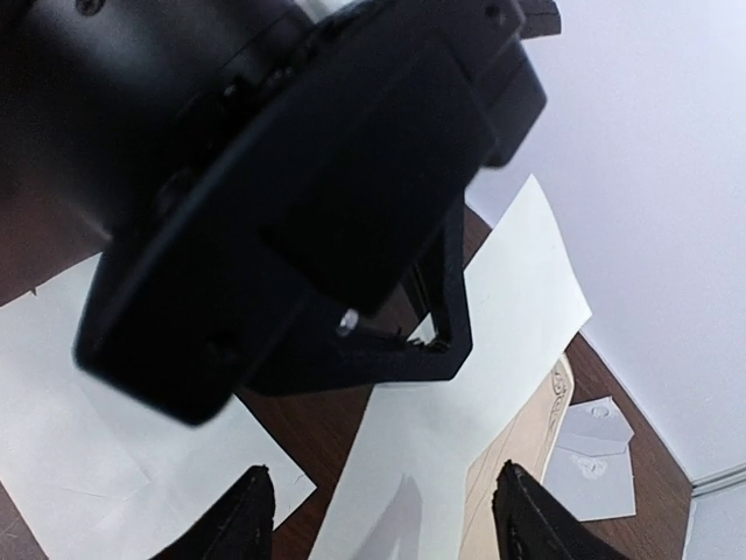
<question>In the left-right direction, how far is the small pale grey paper envelope at (589,477) from the fingers? A rough figure will do. Use a full sentence.</question>
<answer>The off-center distance of the small pale grey paper envelope at (589,477) from the gripper centerline is 0.26 meters to the right.</answer>
<question>The small pale grey paper envelope at (589,477) relative to the end effector axis, up/down, as seen from the wrist camera? A rough figure will do. Use a full sentence.</question>
<answer>In the wrist view, the vertical jog that puts the tool tip in line with the small pale grey paper envelope at (589,477) is 0.30 meters down.</answer>
<question>Along the gripper's pointing direction, would the small pale grey paper envelope at (589,477) lie beyond a 0.3 meters advance? Write 1 for yes and 0 for no.</question>
<answer>0</answer>
